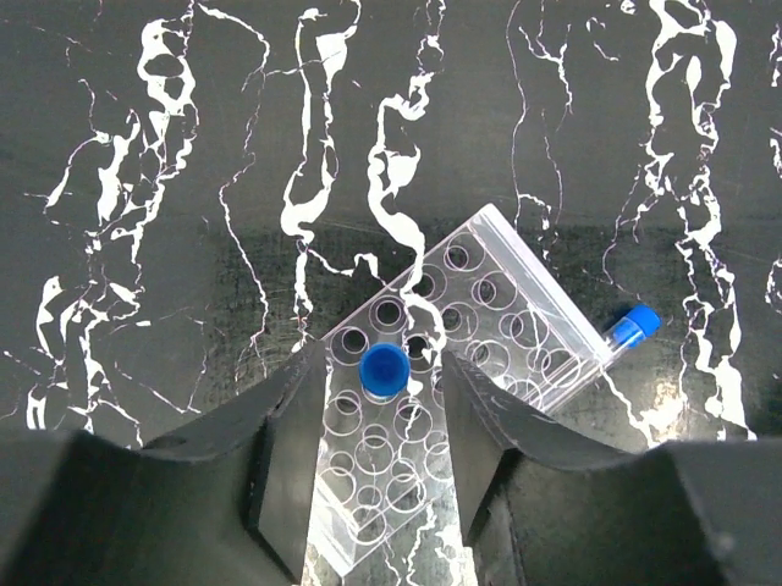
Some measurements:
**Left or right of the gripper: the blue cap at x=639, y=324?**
Right

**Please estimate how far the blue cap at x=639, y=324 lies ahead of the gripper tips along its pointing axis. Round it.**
Approx. 4cm

